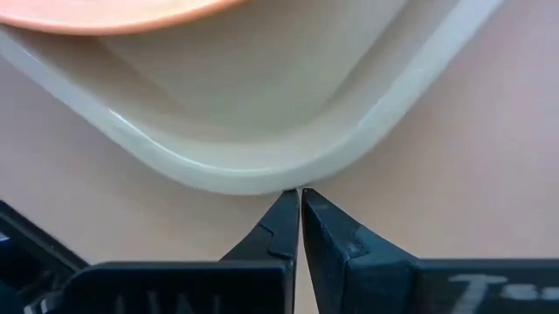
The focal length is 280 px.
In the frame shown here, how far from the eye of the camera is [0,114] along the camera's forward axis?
14.3 centimetres

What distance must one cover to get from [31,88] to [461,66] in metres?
0.199

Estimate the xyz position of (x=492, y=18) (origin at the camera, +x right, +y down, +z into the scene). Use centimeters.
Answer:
(8.4, -5.5, 11.0)

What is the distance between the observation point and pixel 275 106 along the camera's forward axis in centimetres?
12.8

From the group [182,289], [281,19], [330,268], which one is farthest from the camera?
[281,19]

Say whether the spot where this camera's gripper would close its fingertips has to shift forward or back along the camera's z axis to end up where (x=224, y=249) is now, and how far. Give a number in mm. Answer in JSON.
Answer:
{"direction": "forward", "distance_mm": 36}

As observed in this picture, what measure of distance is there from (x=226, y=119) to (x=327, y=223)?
77 mm

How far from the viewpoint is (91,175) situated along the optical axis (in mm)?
146

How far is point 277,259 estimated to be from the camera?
0.058 meters

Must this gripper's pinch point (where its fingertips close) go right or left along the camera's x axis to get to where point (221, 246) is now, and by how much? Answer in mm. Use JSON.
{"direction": "left", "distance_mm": 40}

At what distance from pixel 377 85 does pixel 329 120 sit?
0.025m

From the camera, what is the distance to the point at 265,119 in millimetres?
130

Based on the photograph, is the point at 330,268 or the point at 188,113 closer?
the point at 330,268

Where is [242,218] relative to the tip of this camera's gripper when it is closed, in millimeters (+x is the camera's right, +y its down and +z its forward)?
(-29, 12, 31)

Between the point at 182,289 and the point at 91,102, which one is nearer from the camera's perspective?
the point at 182,289

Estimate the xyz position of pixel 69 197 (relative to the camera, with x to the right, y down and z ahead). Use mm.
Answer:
(-113, 22, 150)

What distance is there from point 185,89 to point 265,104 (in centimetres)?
3.8

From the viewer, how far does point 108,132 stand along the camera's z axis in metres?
0.129

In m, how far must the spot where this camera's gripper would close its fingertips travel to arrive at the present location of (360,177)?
0.036

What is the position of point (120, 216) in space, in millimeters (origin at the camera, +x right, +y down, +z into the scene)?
(-84, 32, 149)

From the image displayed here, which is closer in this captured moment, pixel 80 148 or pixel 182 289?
pixel 182 289

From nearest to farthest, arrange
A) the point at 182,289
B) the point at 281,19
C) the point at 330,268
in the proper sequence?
the point at 182,289 < the point at 330,268 < the point at 281,19

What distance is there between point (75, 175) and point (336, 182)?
134 mm

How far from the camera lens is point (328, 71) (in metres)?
0.122

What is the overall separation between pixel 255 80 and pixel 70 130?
9.8 centimetres

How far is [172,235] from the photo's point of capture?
14.7 centimetres

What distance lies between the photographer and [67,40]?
4.94 inches
